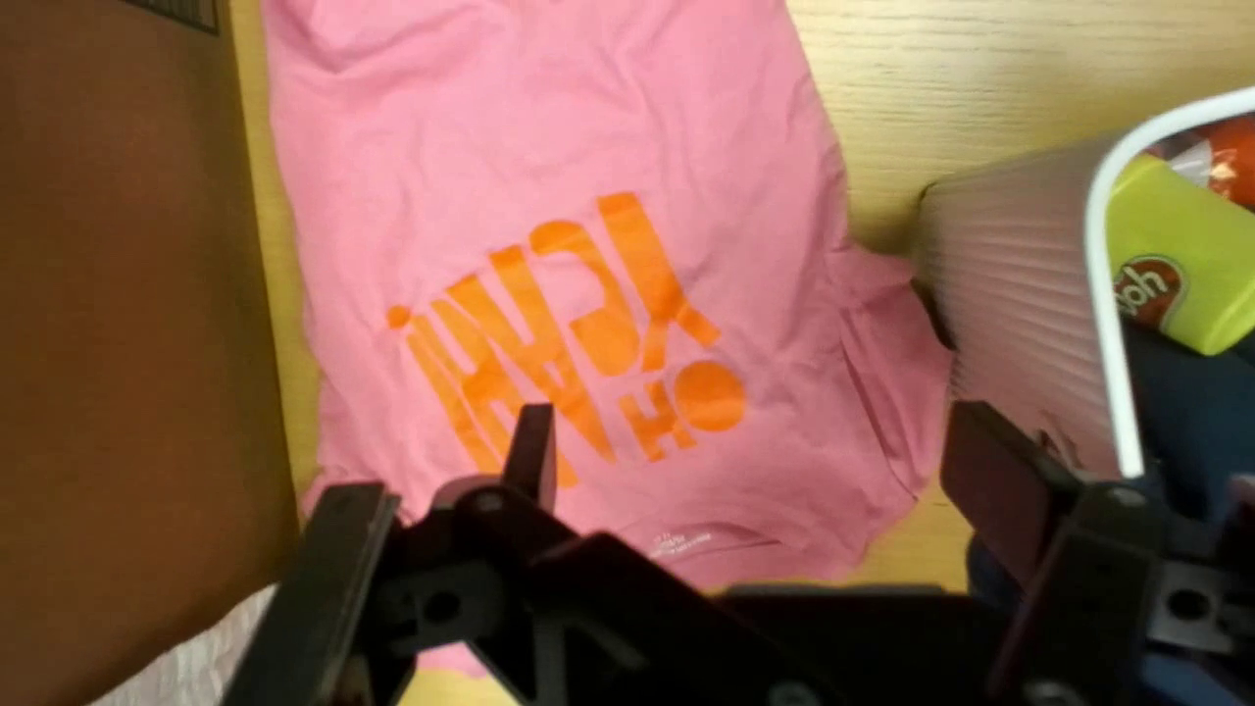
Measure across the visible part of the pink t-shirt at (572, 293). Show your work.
Real size ≈ 29.6 cm
Edge pixels: (308, 293), (911, 293)
Size in pixels = 911 - 308 = 603 px
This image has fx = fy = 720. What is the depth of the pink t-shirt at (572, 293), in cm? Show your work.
Distance = focal length * real size / size in pixels = 720 * 29.6 / 603 = 35.3 cm
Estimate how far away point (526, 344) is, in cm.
36.4
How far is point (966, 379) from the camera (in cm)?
31.3
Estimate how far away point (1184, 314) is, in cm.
20.4
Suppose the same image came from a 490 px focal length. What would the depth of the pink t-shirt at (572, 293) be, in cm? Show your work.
Distance = focal length * real size / size in pixels = 490 * 29.6 / 603 = 24.1 cm
